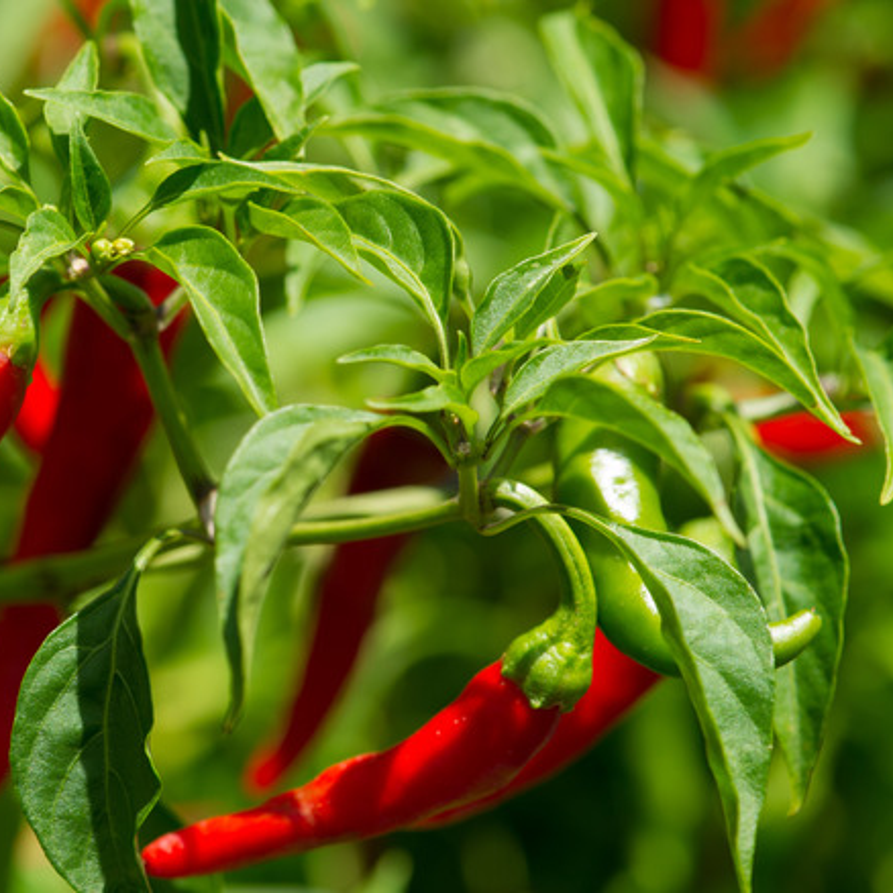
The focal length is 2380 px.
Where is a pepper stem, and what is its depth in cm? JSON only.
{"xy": [569, 622], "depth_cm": 34.7}
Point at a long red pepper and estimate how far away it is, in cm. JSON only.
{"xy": [66, 506], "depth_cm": 43.9}
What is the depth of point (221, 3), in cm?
36.1
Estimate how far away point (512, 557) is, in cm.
57.8
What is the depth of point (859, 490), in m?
0.575
